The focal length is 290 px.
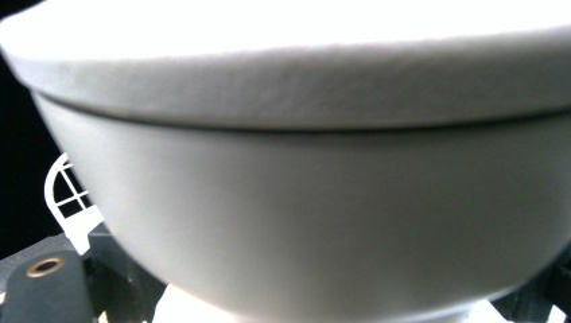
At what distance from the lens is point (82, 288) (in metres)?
0.068
